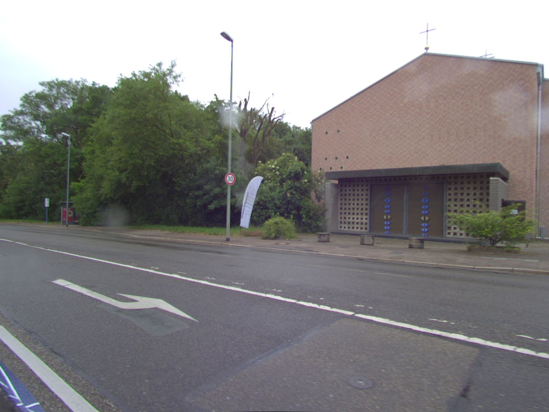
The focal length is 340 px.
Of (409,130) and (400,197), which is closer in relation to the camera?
(400,197)

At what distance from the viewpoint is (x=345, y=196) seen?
2283 cm

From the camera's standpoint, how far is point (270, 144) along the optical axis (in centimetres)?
4396

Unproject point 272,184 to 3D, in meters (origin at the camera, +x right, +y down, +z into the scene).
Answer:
(-0.12, -1.47, 24.10)

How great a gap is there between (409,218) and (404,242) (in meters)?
2.90

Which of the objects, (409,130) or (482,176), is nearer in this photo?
(482,176)

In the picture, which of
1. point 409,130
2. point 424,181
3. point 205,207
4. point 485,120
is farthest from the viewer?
point 205,207

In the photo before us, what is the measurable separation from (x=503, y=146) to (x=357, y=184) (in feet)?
28.5

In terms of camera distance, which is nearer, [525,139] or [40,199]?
[525,139]

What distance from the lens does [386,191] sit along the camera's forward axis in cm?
2114

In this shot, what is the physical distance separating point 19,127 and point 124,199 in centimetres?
3032

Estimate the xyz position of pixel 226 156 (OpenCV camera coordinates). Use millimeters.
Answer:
(-3976, -4015, 28643)

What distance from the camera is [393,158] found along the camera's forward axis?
24.4 metres

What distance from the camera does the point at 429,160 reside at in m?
22.9

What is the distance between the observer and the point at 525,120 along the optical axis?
19623 millimetres

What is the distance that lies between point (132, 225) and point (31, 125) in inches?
1126

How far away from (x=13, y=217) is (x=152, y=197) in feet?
140

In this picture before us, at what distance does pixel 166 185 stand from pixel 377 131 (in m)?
17.2

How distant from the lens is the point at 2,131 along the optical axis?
50.6 metres

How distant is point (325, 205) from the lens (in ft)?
84.8

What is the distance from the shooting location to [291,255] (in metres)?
12.5

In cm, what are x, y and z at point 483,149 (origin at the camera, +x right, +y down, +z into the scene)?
(1281, -335, 2092)

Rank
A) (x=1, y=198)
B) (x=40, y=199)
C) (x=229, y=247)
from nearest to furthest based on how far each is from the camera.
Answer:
(x=229, y=247) → (x=40, y=199) → (x=1, y=198)
